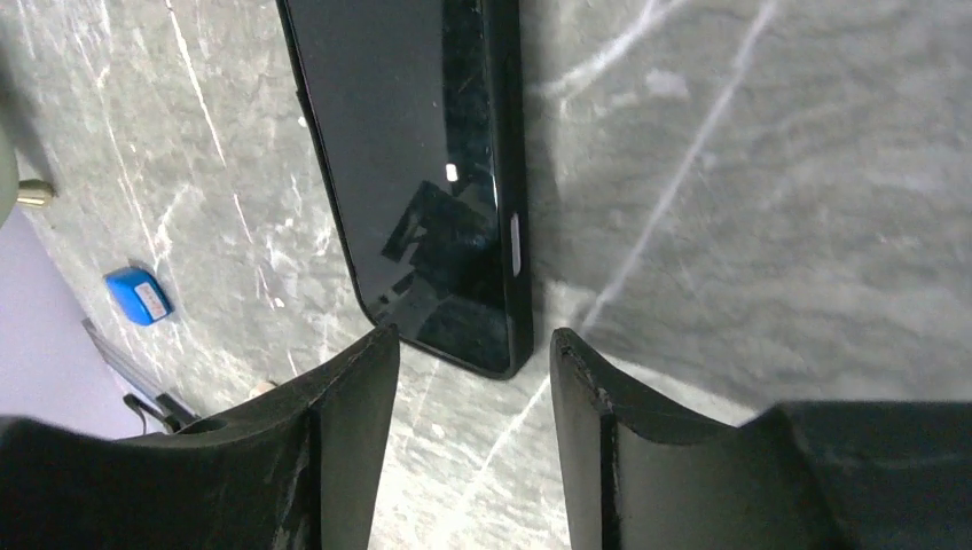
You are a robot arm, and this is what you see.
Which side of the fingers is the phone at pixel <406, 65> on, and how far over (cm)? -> Maybe 1.7 cm left.
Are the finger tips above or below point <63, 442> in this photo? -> In the photo, the finger tips are above point <63, 442>.
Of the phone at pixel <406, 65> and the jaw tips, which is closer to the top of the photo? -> The phone at pixel <406, 65> is closer to the top edge than the jaw tips.
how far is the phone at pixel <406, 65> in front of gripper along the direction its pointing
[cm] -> That'd be 4.0 cm.
